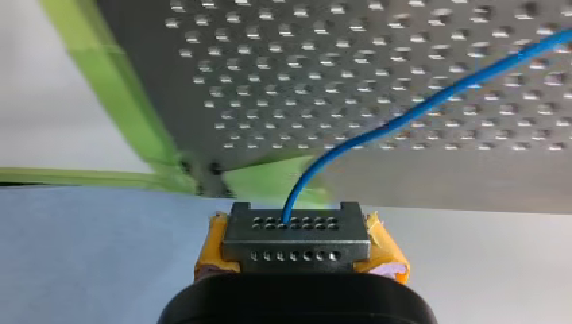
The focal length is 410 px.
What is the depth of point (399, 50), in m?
0.228
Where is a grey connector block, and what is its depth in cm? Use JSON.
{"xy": [297, 234], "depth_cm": 11.3}
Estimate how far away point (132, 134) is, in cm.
33.3
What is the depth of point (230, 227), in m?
0.118
